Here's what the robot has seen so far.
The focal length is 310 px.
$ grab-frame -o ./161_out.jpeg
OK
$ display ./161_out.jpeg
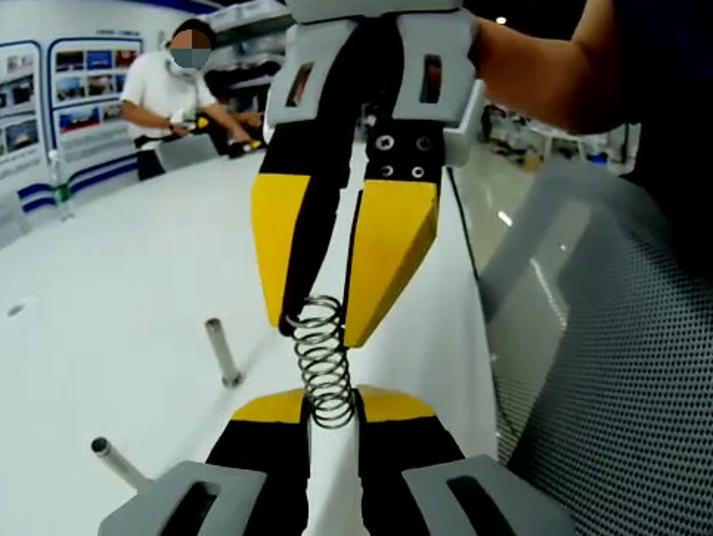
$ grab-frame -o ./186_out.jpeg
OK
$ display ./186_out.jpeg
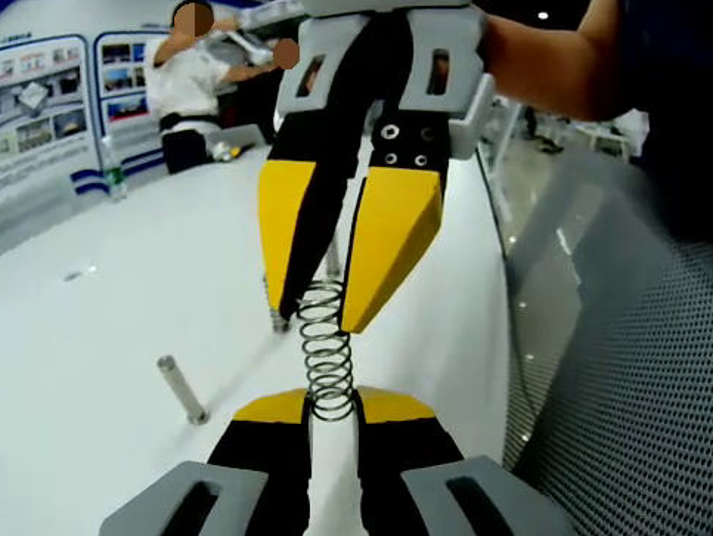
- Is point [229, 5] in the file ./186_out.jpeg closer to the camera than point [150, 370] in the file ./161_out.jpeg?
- No.
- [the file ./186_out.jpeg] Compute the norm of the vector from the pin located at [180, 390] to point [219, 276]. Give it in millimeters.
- 214 millimeters.
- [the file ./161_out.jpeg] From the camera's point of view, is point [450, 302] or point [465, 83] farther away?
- Point [450, 302].
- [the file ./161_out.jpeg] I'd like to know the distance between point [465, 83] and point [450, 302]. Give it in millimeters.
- 250 millimeters.
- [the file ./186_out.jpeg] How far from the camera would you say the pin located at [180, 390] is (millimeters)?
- 161 millimeters.
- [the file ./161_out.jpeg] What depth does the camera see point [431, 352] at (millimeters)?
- 249 millimeters.
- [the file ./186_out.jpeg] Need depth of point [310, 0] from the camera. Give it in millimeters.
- 99 millimeters.
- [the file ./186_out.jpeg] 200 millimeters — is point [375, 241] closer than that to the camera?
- Yes.
